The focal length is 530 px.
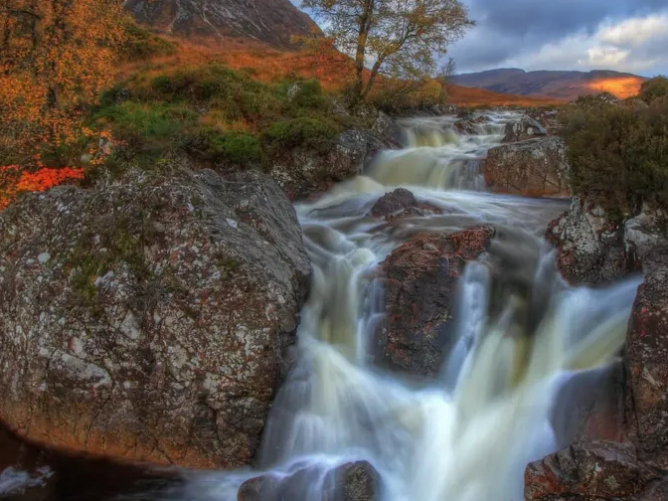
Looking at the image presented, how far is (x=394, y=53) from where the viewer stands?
2102cm

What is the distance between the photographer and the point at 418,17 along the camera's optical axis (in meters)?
20.5

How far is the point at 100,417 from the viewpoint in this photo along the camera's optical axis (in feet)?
26.3

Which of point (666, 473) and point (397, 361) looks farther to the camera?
point (397, 361)

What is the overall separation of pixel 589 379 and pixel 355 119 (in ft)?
47.5

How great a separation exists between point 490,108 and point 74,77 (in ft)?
89.4

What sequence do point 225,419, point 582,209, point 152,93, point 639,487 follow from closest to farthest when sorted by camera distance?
1. point 639,487
2. point 225,419
3. point 582,209
4. point 152,93

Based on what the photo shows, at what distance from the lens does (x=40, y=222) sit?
31.8ft

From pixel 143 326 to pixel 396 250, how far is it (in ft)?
14.8

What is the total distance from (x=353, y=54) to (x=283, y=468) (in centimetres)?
1869

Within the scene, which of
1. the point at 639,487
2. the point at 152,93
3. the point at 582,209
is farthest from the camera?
the point at 152,93

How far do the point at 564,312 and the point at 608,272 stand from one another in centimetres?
116

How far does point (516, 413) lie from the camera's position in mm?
7446

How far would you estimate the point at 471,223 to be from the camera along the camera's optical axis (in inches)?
486

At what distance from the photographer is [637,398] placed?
6115 mm

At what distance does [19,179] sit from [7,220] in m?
5.12

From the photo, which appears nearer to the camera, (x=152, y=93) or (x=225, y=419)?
(x=225, y=419)

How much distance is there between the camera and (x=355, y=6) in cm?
2124

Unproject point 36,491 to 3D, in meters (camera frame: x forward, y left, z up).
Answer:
(7.58, 3.81, -3.06)

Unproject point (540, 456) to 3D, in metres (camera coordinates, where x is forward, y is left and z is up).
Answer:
(6.74, -2.61, -2.53)

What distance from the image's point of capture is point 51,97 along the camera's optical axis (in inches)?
605

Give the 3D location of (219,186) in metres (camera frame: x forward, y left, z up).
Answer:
(10.23, 2.14, 1.28)

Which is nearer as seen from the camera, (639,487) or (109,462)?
(639,487)
